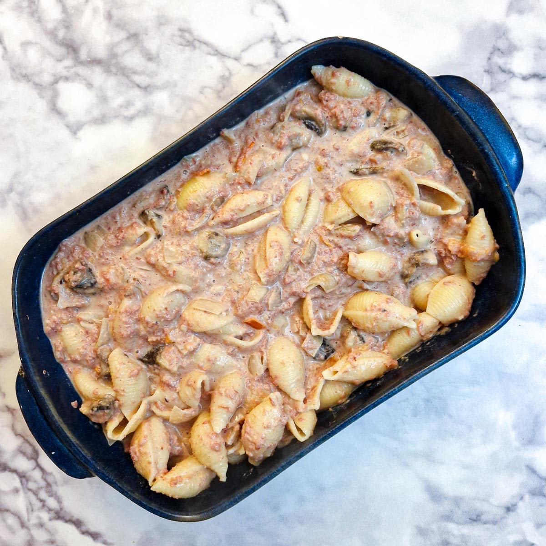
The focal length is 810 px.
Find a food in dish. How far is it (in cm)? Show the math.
Location: (265, 279)
Endpoints: (81, 410), (442, 154)
Apparent span = √((442 − 81)² + (410 − 154)²) = 443 px
Actual span ≈ 23.4 cm
Distance from the camera = focal length × actual span / apparent span = 810 × 23.4 / 443 = 42.8 cm
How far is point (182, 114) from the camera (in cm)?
47.3
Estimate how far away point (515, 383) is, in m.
0.480
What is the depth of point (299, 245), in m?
0.425
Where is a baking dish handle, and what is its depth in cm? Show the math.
Location: (487, 123)
Endpoints: (448, 75), (521, 174)
Apparent span = √((521 − 448)² + (174 − 75)²) = 123 px
Actual span ≈ 6.6 cm
Distance from the camera = focal length × actual span / apparent span = 810 × 6.6 / 123 = 43.5 cm
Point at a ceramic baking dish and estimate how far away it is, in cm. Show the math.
Location: (490, 305)
Endpoints: (35, 434), (505, 121)
Apparent span = √((505 − 35)² + (434 − 121)²) = 565 px
Actual span ≈ 29.6 cm
Distance from the camera = focal length × actual span / apparent span = 810 × 29.6 / 565 = 42.4 cm
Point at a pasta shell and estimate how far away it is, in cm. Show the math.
Location: (360, 366)
Endpoints: (322, 373), (395, 360)
Apparent span = √((395 − 322)² + (373 − 360)²) = 74 px
Actual span ≈ 3.9 cm
Distance from the camera = focal length × actual span / apparent span = 810 × 3.9 / 74 = 42.7 cm
